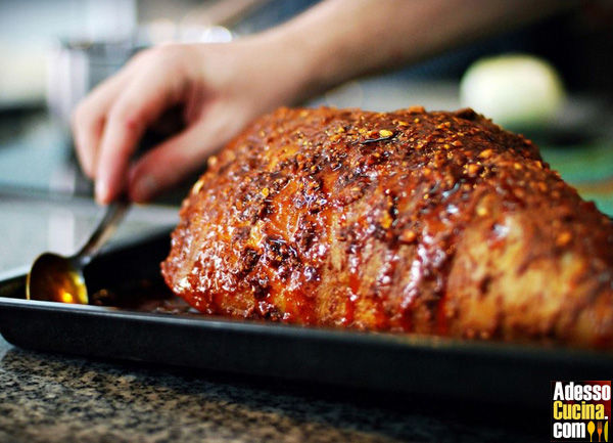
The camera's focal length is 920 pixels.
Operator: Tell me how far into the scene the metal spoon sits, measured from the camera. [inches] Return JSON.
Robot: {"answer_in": 23.8}
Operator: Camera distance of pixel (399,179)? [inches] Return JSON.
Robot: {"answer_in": 19.8}
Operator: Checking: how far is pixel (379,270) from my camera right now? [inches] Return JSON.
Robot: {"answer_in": 19.4}
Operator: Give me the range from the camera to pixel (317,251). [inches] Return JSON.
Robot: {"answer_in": 20.1}
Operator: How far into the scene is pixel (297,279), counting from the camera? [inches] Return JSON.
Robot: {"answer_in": 20.3}
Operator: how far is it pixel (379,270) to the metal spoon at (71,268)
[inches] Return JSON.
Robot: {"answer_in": 8.8}
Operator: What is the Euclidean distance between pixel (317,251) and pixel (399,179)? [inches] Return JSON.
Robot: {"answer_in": 2.4}
